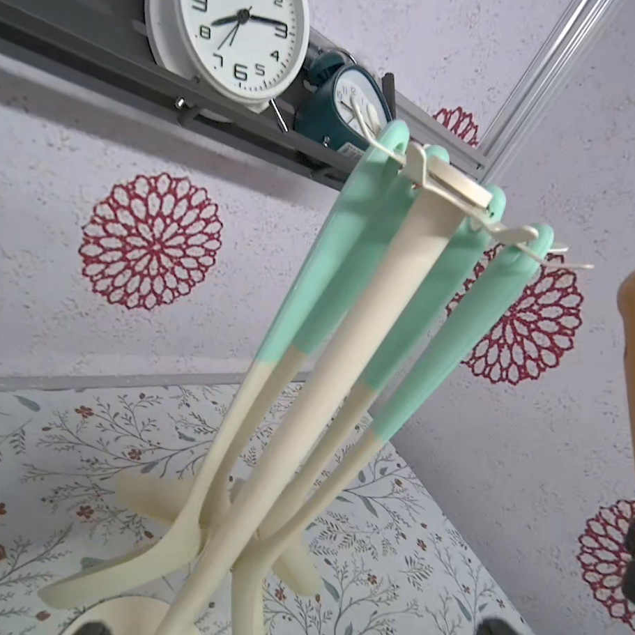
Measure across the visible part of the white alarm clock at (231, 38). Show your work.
True size: about 11.1 cm
Edges: (148, 38), (307, 38)
Apparent size = 307 - 148 = 159 px
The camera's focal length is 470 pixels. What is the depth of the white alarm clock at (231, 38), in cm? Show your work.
Depth = focal length * true size / apparent size = 470 * 11.1 / 159 = 32.8 cm
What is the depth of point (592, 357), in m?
0.653
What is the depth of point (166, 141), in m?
0.455
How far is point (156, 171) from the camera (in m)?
0.470
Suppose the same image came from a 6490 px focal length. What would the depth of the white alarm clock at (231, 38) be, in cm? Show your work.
Depth = focal length * true size / apparent size = 6490 * 11.1 / 159 = 453.1 cm
